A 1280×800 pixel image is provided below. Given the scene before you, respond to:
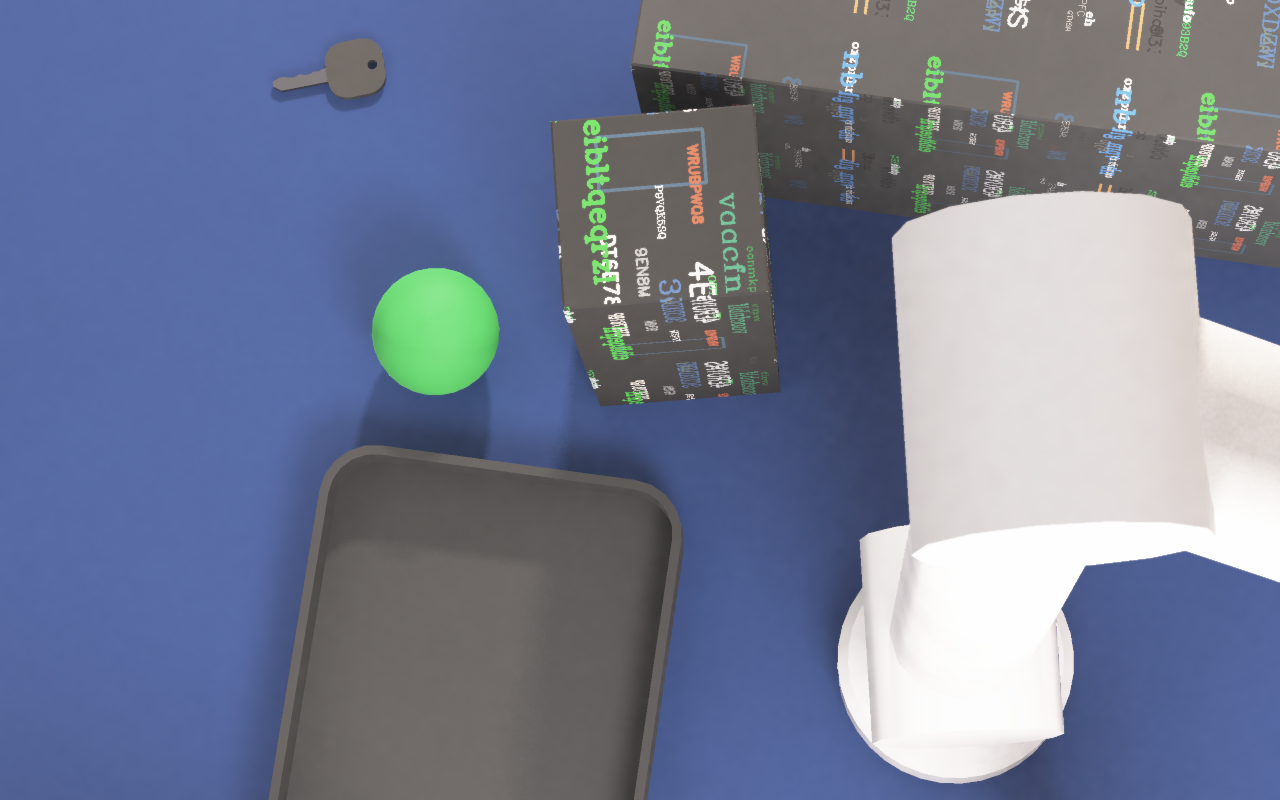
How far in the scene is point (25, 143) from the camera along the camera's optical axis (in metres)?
1.448

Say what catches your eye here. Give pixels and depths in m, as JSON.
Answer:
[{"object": "box", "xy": [666, 254], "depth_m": 1.233}, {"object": "ball", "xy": [435, 331], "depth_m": 1.373}]

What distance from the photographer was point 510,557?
140.2 cm

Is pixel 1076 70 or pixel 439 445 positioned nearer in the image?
pixel 1076 70

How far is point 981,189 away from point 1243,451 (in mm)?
568

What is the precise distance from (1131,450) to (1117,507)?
0.53 inches

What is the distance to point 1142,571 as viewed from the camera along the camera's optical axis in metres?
1.389

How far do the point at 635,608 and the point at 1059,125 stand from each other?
273mm

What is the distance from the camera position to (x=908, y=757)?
134.7 centimetres

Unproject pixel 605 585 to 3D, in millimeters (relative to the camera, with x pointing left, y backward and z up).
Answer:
(14, -1398, -73)

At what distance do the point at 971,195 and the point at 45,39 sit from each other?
0.387 meters

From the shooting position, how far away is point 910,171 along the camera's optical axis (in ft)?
4.422

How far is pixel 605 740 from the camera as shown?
1.387 metres

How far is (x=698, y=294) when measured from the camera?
123.0 cm

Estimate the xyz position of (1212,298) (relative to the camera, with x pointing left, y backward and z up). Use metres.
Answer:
(-0.226, -1.407, 0.040)

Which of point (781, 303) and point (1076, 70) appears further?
point (781, 303)

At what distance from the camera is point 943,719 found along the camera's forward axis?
124.3 cm
